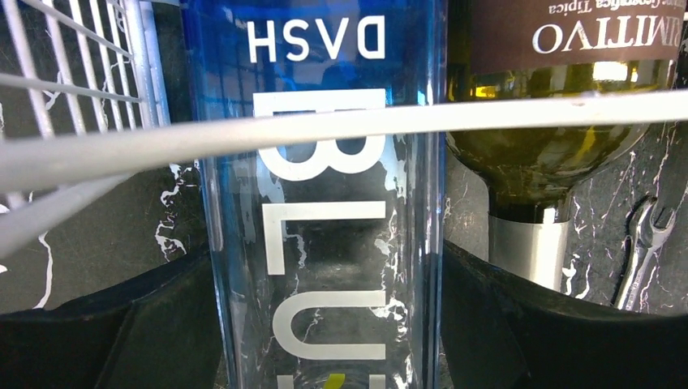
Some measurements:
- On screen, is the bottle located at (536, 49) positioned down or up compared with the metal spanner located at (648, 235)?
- up
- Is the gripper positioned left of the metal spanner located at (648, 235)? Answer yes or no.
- yes
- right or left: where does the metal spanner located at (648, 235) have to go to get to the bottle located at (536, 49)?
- left
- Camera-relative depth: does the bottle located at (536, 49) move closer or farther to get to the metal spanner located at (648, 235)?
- farther
